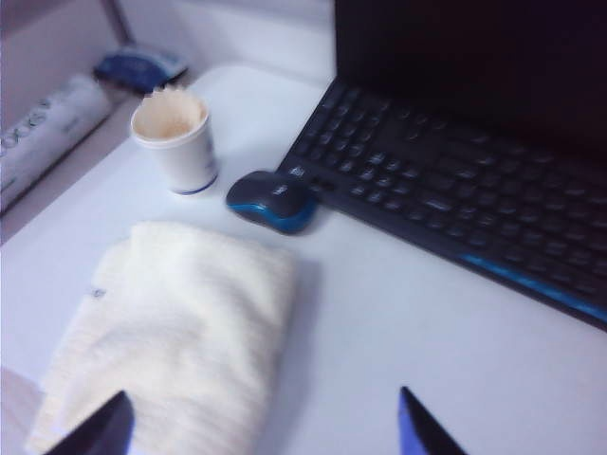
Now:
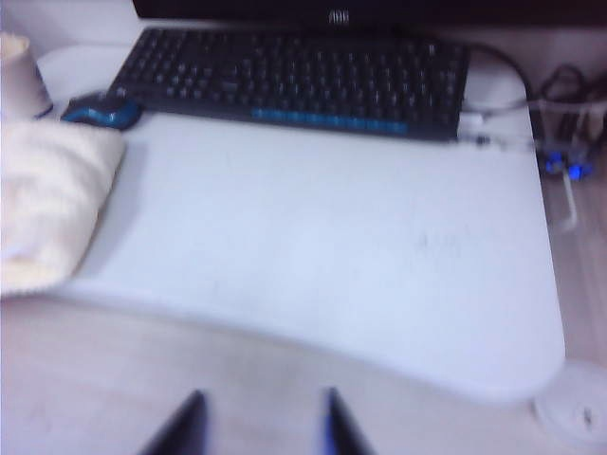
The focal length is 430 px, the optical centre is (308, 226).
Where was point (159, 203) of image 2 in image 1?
[336, 383]
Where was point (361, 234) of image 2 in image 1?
out of view
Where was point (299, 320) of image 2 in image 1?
out of view
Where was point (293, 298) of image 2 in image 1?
out of view
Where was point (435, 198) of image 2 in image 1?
out of view
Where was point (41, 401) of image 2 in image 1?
out of view
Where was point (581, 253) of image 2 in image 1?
out of view
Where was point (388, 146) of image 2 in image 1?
out of view
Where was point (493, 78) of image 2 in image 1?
out of view
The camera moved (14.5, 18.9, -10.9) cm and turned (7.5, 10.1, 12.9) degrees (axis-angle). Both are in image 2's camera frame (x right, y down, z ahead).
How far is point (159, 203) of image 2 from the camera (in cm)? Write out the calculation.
Same point in image 1: (336, 383)
Lens distortion: small
With the camera's turn undone = (336, 383) rotated by (-7.5, -10.1, -12.9) degrees = (303, 447)
Parallax in y = 447 − 203 = 244 px
Pixels from centre = 447 − 226 = 221 px
Depth = (focal length × move down − pixels from centre × move ahead) / parallax = (430 × 18.9 − 221 × (-10.9)) / 244 = (8127 − (-2408.9)) / 244 = 10535.9 / 244 = 43.2 cm
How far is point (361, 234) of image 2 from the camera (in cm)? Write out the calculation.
Same point in image 1: out of view, so can't triangulate
Depth ≈ 38.4 cm
